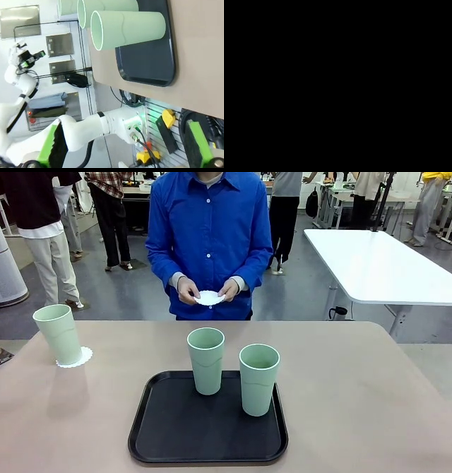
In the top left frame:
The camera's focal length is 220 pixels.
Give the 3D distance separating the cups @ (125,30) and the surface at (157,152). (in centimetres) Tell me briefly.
66.7 cm
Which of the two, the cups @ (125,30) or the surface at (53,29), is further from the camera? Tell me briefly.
The surface at (53,29) lies farther out.
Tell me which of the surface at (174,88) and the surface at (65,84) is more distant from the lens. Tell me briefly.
Farther: the surface at (65,84)
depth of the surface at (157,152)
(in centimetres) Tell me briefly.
Approximately 94.3 cm.
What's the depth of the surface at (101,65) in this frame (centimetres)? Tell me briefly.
I'd say 101.6 cm.
